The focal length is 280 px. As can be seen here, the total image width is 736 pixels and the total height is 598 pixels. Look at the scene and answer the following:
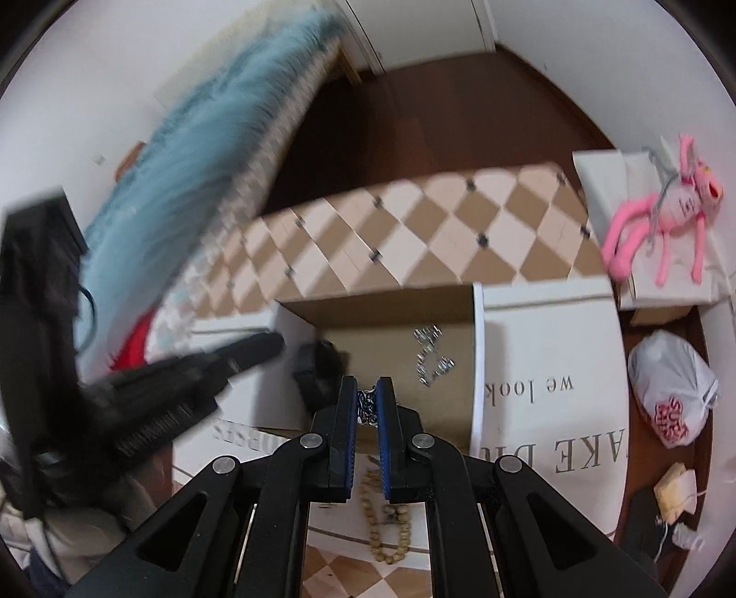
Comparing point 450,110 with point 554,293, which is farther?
point 450,110

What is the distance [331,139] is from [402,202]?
1.264 metres

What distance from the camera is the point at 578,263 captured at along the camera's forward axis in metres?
0.222

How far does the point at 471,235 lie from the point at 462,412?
18.0 centimetres

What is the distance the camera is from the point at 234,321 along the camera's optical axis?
377mm

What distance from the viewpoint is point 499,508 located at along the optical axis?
0.051 meters

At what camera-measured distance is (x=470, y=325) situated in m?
0.247

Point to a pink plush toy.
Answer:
(663, 207)

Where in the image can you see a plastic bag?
(672, 391)

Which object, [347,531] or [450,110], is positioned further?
[450,110]

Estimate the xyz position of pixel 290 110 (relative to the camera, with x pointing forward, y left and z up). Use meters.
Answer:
(0.720, 0.242, 0.653)

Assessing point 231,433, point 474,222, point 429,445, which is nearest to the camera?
point 429,445

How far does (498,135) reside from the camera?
0.895m

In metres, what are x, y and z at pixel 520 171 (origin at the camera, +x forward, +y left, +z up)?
(0.284, -0.193, 0.177)

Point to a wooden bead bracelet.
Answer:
(384, 525)

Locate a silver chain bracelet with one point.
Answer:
(367,407)

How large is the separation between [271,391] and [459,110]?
55.44 inches

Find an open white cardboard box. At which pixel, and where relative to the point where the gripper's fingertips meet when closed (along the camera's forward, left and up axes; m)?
(479, 350), offset (0.041, -0.071, 0.013)

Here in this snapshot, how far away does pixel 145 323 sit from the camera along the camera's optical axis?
406mm

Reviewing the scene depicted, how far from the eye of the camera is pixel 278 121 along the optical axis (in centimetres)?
66.8

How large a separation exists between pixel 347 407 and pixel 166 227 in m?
0.503

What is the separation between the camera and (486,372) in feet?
0.748
